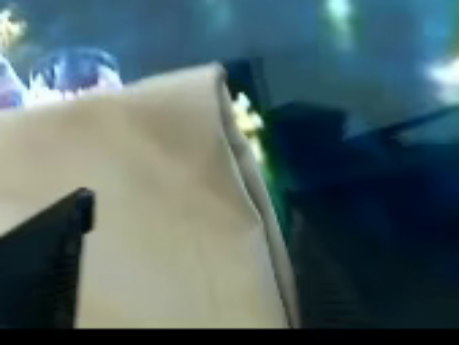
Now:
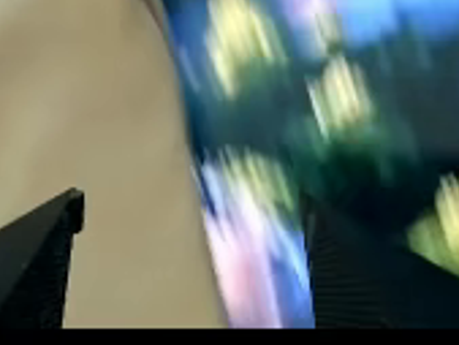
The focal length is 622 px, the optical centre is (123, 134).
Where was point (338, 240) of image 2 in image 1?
on the gripper
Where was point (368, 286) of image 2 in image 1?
on the gripper
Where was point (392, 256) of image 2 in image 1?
on the gripper
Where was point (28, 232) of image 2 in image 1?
on the gripper
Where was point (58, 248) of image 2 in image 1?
on the gripper
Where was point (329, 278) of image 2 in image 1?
on the gripper
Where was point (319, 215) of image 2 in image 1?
on the gripper
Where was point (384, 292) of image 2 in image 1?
on the gripper
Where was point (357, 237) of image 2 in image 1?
on the gripper
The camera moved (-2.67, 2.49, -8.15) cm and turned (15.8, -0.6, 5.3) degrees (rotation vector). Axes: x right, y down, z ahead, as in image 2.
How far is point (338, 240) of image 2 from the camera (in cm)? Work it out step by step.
Match in image 1: it moves with the camera, so can't triangulate
Estimated depth ~ 13.4 cm
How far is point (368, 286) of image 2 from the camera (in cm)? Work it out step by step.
Match in image 1: it moves with the camera, so can't triangulate
Estimated depth ~ 12.0 cm
